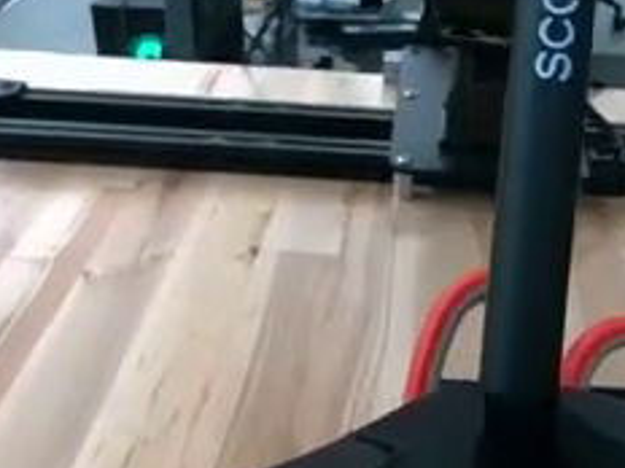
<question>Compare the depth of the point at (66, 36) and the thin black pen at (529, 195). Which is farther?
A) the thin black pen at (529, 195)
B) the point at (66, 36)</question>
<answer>B)</answer>
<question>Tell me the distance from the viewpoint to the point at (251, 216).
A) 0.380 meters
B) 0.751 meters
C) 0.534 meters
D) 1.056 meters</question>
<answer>C)</answer>
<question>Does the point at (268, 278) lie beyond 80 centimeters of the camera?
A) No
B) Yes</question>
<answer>A)</answer>
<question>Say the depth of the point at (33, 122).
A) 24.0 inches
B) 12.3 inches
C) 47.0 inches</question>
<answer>A)</answer>
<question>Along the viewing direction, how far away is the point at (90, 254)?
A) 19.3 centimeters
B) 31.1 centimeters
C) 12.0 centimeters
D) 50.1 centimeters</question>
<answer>D)</answer>
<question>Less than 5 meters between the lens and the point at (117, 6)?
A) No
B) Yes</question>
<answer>B)</answer>
